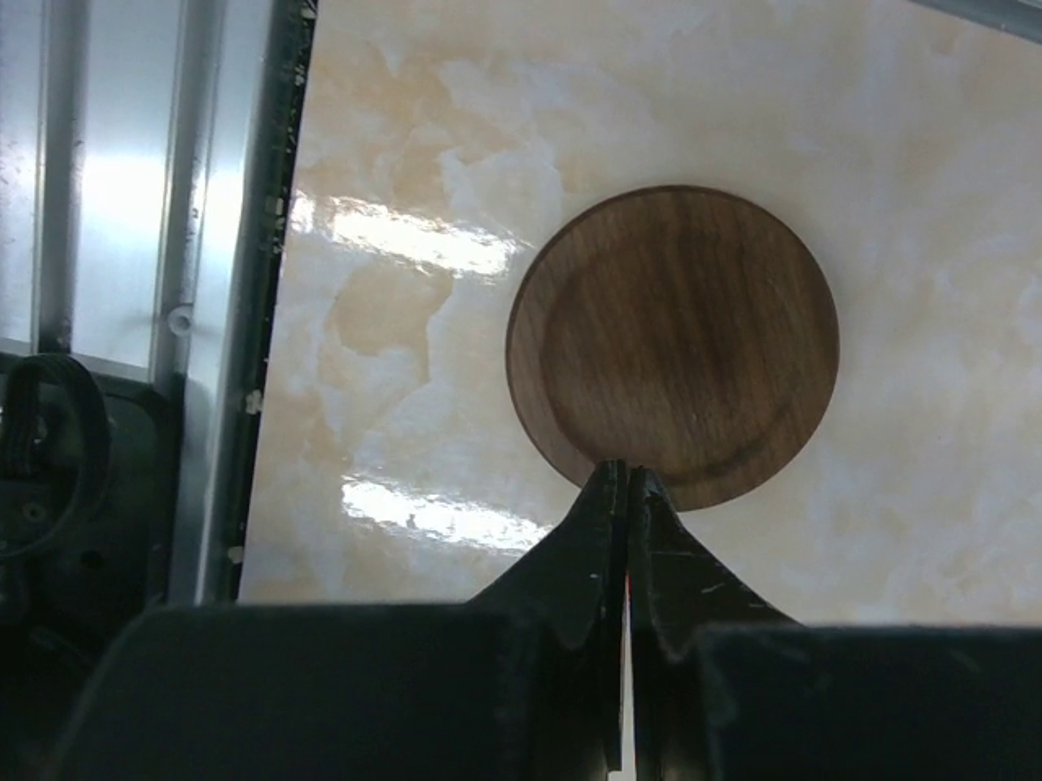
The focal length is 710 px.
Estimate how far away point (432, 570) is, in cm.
21.0
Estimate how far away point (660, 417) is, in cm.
19.4
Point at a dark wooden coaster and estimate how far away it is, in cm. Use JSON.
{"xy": [671, 329], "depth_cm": 18.6}
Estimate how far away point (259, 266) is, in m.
0.18
